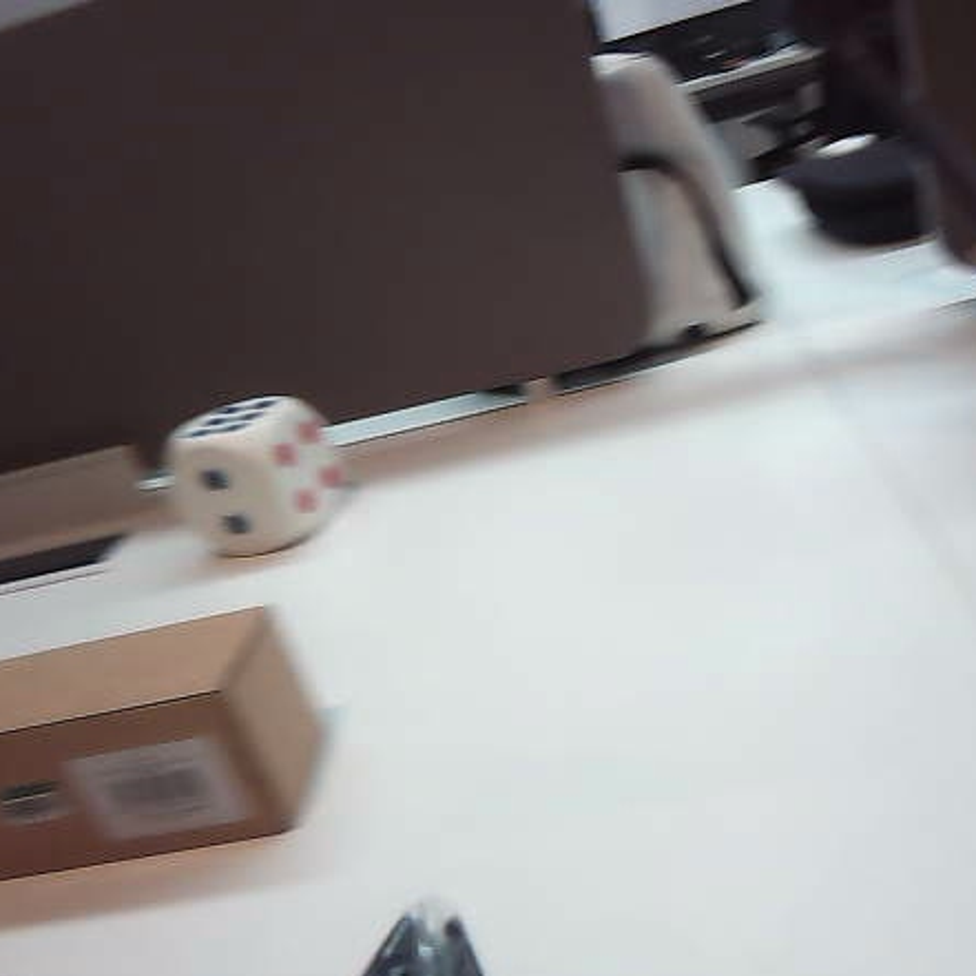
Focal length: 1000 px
(1) By how much, and which way, is the box at (164, 740) off to the side of the gripper?
Solution: About 0.128 metres left, I think.
(2) What is the forward (approach-axis) distance from the jaw tips to the box at (164, 740)?
Solution: 0.212 metres from the fingertips.
